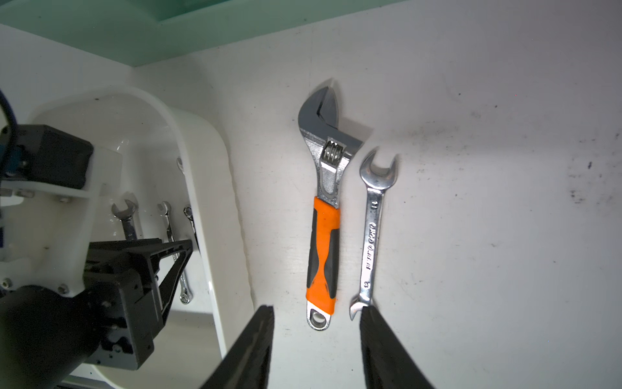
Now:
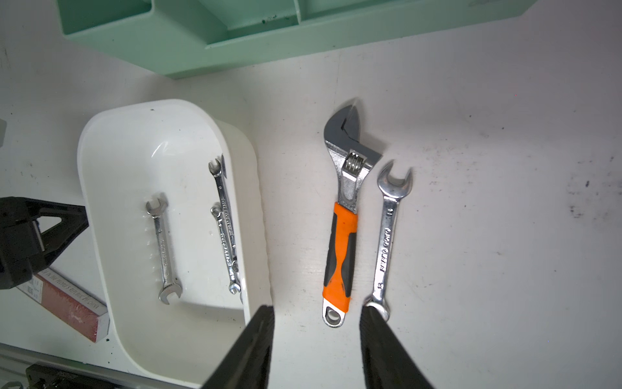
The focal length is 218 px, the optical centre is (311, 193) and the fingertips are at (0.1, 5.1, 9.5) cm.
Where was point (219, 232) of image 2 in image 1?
[193, 234]
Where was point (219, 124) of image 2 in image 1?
[176, 114]
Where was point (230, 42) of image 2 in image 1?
[185, 18]
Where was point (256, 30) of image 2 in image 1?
[213, 1]
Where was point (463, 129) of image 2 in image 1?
[452, 109]
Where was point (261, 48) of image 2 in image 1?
[221, 24]
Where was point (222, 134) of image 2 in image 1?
[178, 124]
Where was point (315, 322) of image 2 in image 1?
[301, 325]
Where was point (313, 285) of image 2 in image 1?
[296, 286]
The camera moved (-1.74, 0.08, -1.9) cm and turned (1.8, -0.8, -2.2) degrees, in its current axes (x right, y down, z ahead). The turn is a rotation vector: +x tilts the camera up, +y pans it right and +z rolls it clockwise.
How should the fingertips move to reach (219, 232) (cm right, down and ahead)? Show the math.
Same point in image 1: (193, 234)
Lens distortion: small
Without the rotation = (193, 234) rotated by (-1.8, 0.8, 2.2) degrees = (195, 236)
Disparity in x = 195 − 219 = -24 px
Pixels from centre = 195 − 311 = -116 px
Depth = (focal length × move right − pixels from centre × move ahead) / disparity = (218 × (-1.74) − (-116) × (-1.9)) / (-24) = (-379.32 − 220.4) / (-24) = -599.72 / (-24) = 25.0 cm
Right of the camera ≈ -10.6 cm
Down from the camera ≈ 4.2 cm
Offset = (right, down, depth) − fingertips = (-10.6, 4.2, 25.0) − (0.1, 5.1, 9.5) = (-10.7, -0.9, 15.5) cm
If I closed now, would that point be between the fingertips? no
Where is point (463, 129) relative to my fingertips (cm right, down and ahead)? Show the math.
Same point in image 1: (452, 109)
Lens distortion: small
Without the rotation = (452, 109) rotated by (-1.8, 0.8, 2.2) degrees = (458, 122)
Disparity in y = 122 − 129 = -7 px, too small to triangulate
Estimated depth ≈ 17.8 cm
Right of the camera ≈ 12.4 cm
Down from the camera ≈ -4.9 cm
Offset = (right, down, depth) − fingertips = (12.4, -4.9, 17.8) − (0.1, 5.1, 9.5) = (12.3, -10.0, 8.3) cm
If I closed now, would that point be between the fingertips? no
